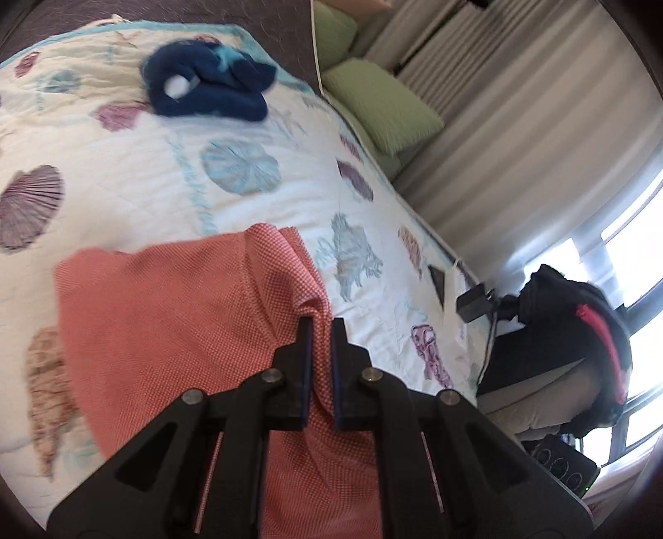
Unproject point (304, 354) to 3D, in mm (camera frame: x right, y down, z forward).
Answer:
(-6, 33, 92)

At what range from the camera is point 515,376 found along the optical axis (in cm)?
47.9

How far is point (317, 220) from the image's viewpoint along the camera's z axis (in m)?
0.32

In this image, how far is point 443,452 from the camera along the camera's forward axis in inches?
2.01

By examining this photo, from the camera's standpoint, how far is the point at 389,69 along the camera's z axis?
950 millimetres

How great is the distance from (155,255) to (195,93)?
24.3 cm

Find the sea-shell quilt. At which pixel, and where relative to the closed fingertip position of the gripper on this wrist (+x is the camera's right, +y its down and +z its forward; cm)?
(257, 128), offset (-10.3, -25.7, 23.6)

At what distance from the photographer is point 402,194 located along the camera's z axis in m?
1.18

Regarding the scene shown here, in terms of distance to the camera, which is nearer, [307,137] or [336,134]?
[307,137]

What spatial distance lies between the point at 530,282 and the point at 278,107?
0.76m

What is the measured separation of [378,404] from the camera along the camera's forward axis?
0.07 meters

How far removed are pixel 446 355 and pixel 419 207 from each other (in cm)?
94.7

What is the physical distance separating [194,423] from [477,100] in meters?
1.18

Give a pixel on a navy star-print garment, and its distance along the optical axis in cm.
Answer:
(207,85), 26.0 cm

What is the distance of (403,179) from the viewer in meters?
1.14

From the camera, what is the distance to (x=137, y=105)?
23.5cm

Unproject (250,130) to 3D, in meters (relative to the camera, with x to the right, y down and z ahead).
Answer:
(-0.110, -0.209, 0.348)

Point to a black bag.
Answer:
(580, 332)

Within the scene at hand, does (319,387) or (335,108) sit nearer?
(319,387)
